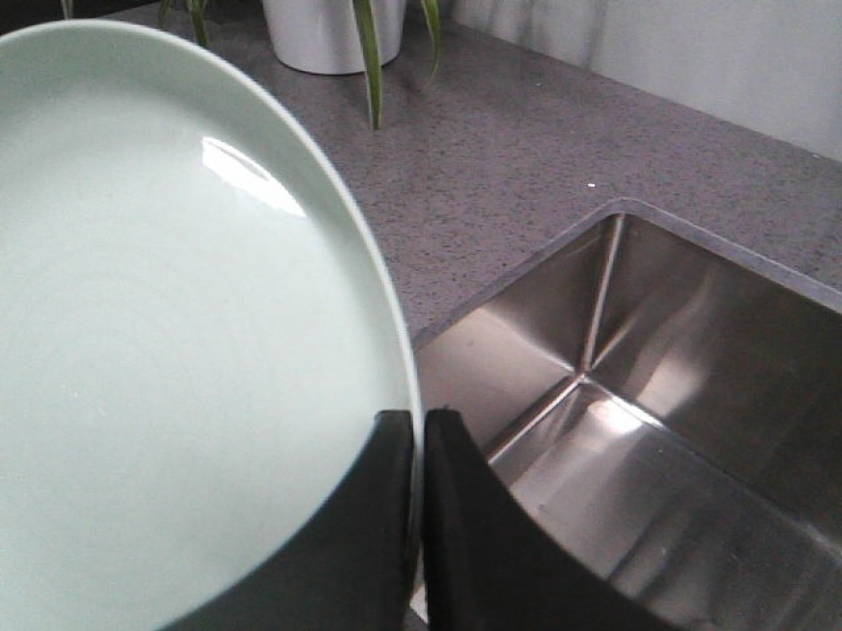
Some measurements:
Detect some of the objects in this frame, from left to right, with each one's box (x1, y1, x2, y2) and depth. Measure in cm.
- potted plant: [184, 0, 442, 129]; 65.8 cm
- stainless steel sink: [417, 209, 842, 631]; 57.3 cm

